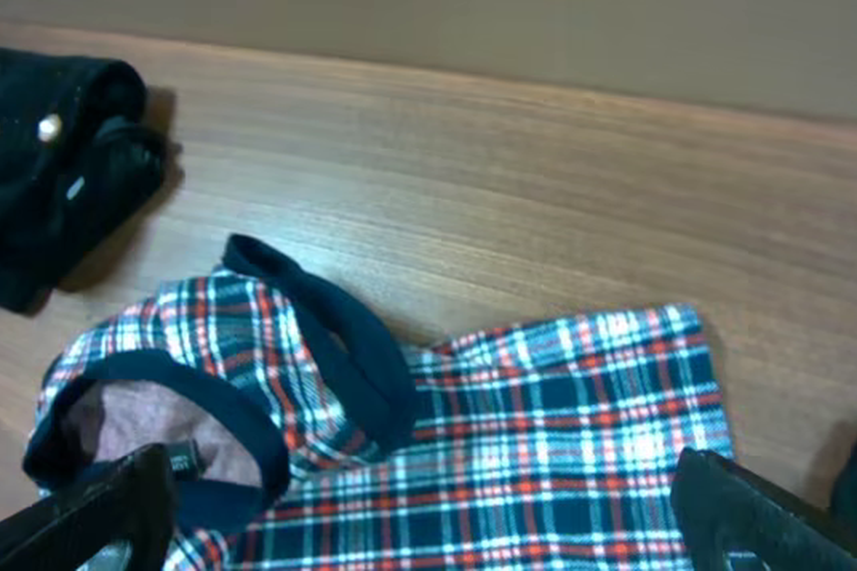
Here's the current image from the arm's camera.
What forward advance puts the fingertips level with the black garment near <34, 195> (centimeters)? about 31.3 centimeters
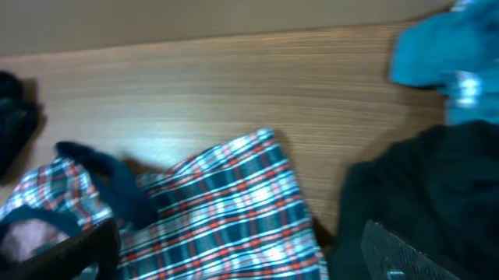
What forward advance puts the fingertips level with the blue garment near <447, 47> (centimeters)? about 23.0 centimeters
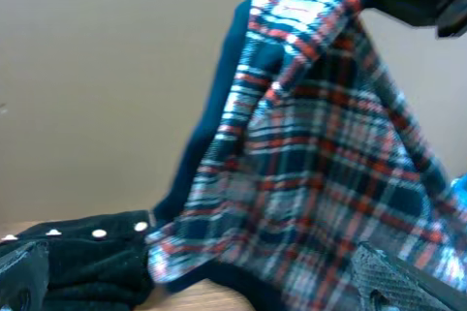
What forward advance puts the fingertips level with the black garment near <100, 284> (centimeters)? about 24.6 centimeters
